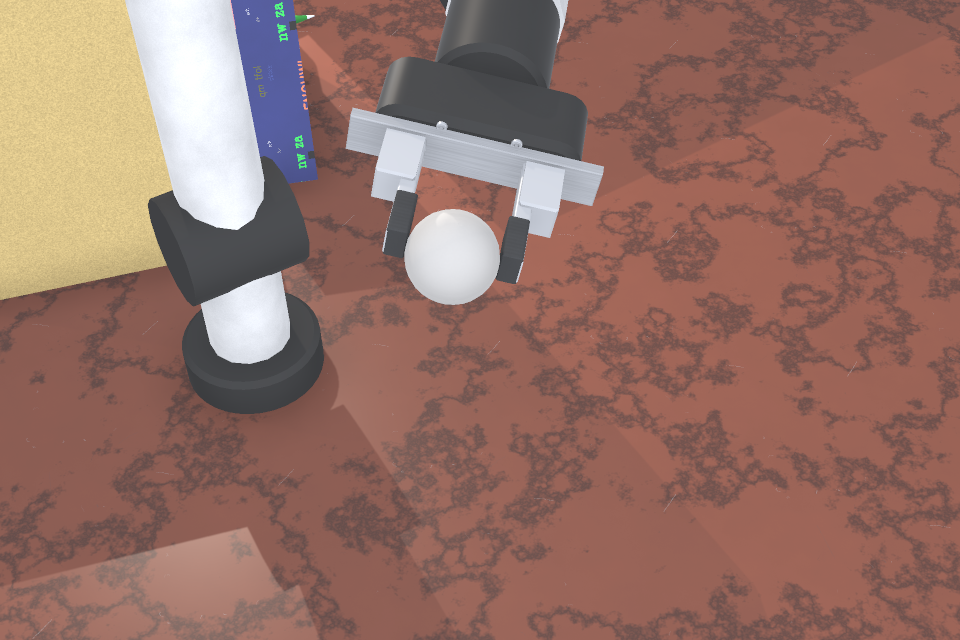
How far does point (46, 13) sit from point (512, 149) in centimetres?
46.5

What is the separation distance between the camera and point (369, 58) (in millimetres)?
1315

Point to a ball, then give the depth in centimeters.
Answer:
(452,257), 56.4 centimeters

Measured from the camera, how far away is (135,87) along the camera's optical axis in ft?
3.291

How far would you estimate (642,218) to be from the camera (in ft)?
3.785

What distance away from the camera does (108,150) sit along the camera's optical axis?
3.395ft

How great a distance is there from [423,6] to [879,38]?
1.430 ft

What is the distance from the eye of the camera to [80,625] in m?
0.900

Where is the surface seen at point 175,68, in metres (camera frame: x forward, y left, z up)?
(0.825, 0.179, 0.148)

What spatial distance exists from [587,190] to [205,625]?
43.4cm

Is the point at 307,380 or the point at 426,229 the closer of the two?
the point at 426,229

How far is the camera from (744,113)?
124.5cm

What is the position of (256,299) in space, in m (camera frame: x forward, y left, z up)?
(0.964, 0.154, 0.014)

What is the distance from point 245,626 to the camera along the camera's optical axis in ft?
2.944

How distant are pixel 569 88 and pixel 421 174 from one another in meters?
0.175

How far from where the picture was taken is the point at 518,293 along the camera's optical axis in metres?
1.097

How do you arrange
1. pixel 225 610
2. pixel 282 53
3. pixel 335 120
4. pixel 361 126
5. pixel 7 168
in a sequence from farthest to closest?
pixel 335 120 > pixel 282 53 > pixel 7 168 > pixel 225 610 > pixel 361 126

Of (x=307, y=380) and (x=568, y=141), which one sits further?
(x=307, y=380)
